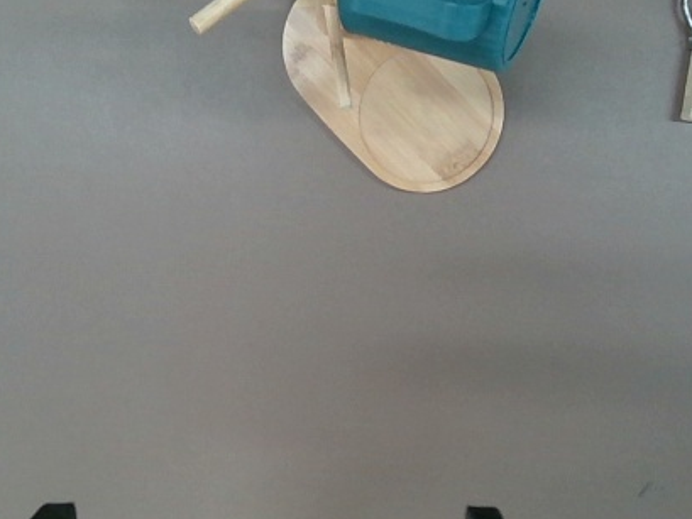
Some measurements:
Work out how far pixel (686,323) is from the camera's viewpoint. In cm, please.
63.7
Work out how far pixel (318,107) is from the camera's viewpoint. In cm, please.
59.3
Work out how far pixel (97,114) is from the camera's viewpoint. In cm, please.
59.9
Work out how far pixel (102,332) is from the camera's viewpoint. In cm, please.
62.6
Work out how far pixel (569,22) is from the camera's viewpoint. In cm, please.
59.8
